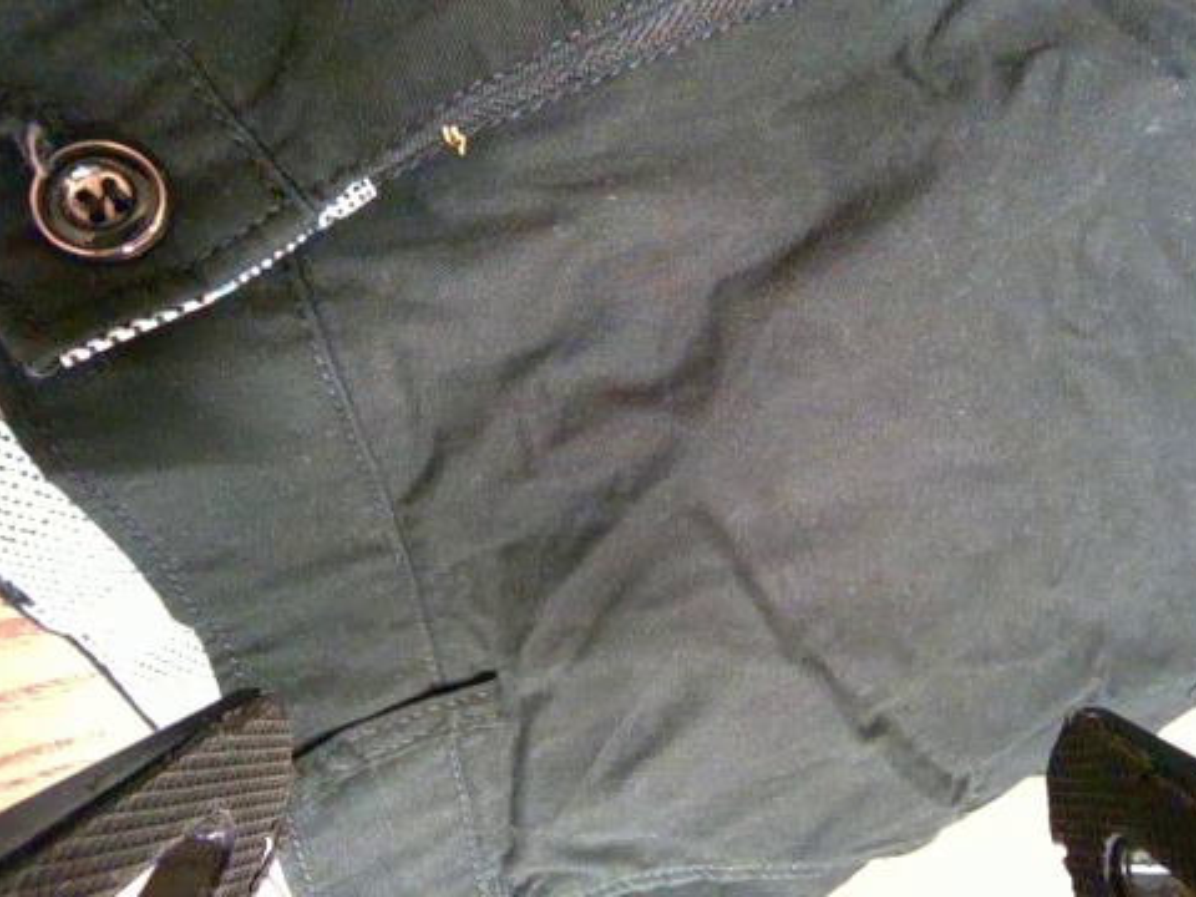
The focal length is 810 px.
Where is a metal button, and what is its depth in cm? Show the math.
Position in the image: (100, 195)
Edge pixels: (99, 143), (99, 260)
Size in the image = 260 - 143 = 117 px
Real size ~ 1.6 cm
Depth = focal length * real size / size in the image = 810 * 1.6 / 117 = 11.1 cm
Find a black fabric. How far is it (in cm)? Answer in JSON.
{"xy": [840, 412], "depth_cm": 18.3}
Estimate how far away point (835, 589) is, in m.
0.207
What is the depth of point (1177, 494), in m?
0.243
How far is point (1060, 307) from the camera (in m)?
0.193
